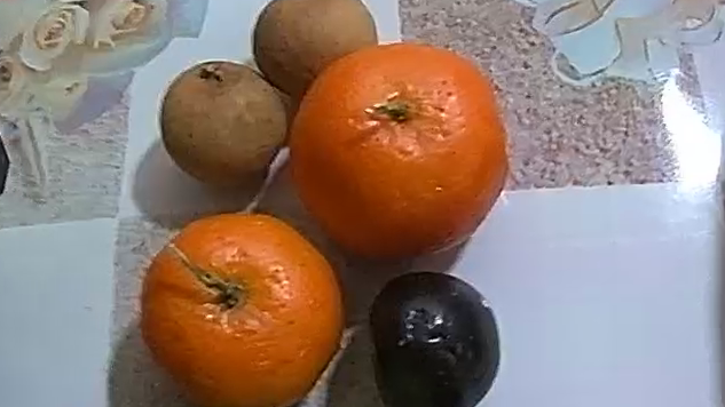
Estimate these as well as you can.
Q: open gripper how much for the small orange at <239, 298>? Give it in cm. Answer in a sentence.
A: The breadth of the small orange at <239, 298> is about 3.5 cm.
Q: how far away is the small orange at <239, 298> from the camera in this shot
Give it in cm. Answer in a sentence.
A: The z-distance from the camera to the small orange at <239, 298> is 11.6 cm.
